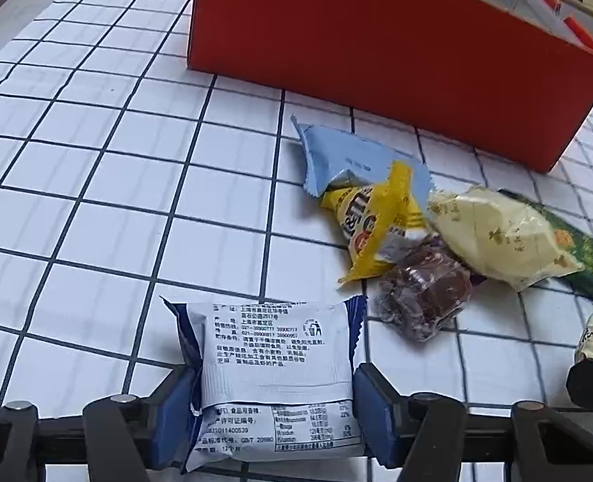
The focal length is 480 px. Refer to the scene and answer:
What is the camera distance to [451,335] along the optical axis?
215mm

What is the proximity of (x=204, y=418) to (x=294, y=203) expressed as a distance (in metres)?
0.137

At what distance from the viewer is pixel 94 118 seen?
256 millimetres

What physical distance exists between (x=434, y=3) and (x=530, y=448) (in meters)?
0.250

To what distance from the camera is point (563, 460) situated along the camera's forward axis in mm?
79

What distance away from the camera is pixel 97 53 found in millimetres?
304

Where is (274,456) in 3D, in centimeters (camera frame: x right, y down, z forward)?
(-0.6, 6.5, 13.5)

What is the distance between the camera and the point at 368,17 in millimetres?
264

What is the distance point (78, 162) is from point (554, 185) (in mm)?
329

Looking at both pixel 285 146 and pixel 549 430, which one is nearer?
pixel 549 430

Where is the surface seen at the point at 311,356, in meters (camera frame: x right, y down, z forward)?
(0.005, 0.037, 0.153)

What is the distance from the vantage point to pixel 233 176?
9.83 inches

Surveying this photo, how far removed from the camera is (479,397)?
19.7 cm

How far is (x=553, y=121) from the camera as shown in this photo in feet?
0.977

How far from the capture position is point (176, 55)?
319 millimetres

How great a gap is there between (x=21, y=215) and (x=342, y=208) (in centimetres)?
15.5

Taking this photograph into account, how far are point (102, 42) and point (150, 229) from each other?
0.191 metres

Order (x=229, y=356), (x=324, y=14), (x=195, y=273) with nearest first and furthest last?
(x=229, y=356) → (x=195, y=273) → (x=324, y=14)

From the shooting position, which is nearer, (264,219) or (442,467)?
(442,467)

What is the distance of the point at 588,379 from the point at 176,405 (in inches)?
5.82

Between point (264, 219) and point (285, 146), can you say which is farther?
point (285, 146)

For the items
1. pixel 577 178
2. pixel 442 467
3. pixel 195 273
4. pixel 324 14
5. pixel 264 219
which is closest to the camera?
pixel 442 467

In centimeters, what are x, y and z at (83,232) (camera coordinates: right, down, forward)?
(-9.8, -0.5, 20.5)
